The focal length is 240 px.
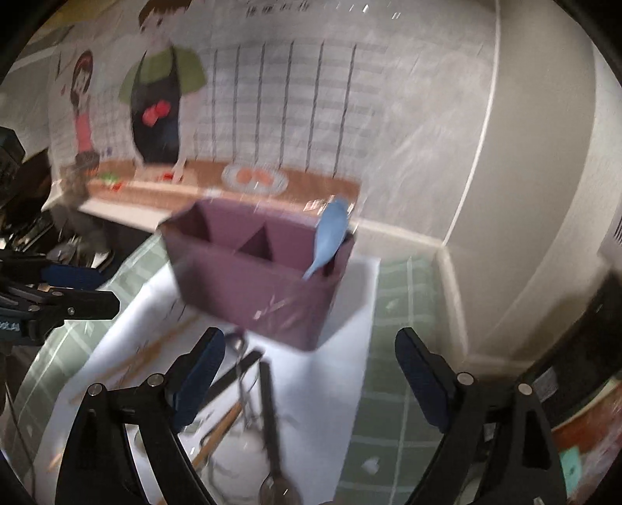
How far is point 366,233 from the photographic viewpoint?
1.137ft

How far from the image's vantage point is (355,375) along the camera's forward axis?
0.719ft

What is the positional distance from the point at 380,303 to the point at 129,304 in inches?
13.03

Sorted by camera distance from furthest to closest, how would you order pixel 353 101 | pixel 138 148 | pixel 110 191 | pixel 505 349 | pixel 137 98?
pixel 110 191, pixel 138 148, pixel 137 98, pixel 353 101, pixel 505 349

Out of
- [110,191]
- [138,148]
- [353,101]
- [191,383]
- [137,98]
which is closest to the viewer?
[191,383]

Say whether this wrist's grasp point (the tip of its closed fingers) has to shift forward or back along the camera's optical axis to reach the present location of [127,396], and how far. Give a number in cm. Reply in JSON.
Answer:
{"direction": "back", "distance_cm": 7.6}

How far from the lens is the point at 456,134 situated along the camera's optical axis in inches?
9.05

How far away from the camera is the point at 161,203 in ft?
1.385

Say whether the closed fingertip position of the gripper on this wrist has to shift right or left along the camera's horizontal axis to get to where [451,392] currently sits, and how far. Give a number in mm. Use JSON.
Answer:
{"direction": "right", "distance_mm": 45}

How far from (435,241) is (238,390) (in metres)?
0.327

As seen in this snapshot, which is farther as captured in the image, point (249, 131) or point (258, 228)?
point (249, 131)

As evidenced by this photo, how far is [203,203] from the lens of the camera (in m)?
0.258

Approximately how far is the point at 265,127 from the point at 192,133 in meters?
0.141

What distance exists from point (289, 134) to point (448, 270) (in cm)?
28.4

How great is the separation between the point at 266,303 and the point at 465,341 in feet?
0.647

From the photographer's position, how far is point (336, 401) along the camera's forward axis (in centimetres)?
19.7

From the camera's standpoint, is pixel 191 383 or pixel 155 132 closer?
pixel 191 383

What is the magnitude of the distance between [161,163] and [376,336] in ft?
1.576

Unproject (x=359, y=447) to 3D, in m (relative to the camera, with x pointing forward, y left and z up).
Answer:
(0.161, -0.043, -0.161)

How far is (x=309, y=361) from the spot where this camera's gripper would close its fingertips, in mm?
118

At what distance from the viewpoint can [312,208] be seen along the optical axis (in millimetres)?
354

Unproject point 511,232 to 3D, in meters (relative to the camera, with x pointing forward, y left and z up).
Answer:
(0.157, -0.180, 0.028)

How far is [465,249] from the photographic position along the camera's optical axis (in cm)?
25.0

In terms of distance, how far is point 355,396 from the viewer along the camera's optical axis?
0.661ft

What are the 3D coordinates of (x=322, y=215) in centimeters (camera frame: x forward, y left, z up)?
(22.0, -1.2, 4.5)

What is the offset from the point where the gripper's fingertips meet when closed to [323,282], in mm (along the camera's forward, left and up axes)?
(42, -8, 23)

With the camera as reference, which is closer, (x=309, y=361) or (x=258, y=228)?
(x=309, y=361)
